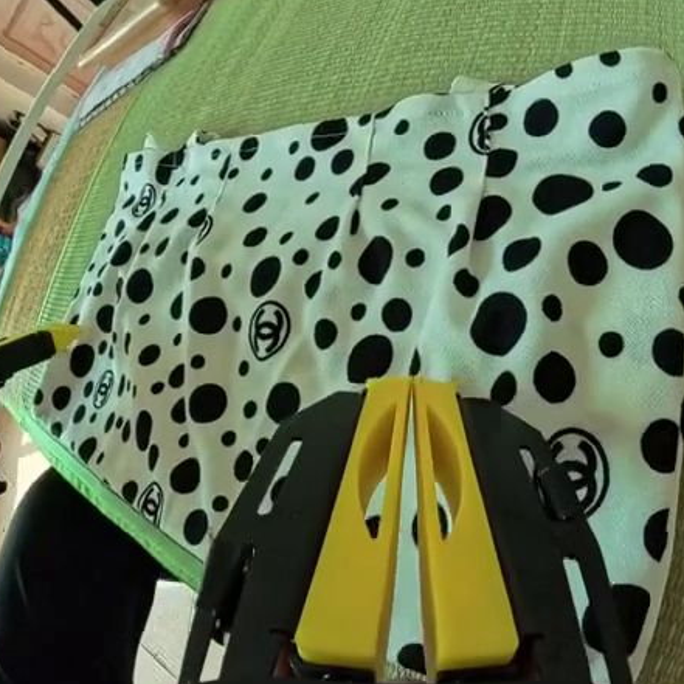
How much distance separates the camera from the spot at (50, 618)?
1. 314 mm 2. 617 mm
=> 1
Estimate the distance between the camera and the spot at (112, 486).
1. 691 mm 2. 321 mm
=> 2
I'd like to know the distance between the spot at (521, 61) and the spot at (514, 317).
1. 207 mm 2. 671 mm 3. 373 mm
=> 1
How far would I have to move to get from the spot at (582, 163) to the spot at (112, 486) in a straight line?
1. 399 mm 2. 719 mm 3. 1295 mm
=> 1
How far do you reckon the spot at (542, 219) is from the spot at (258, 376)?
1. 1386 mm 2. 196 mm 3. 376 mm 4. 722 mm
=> 2
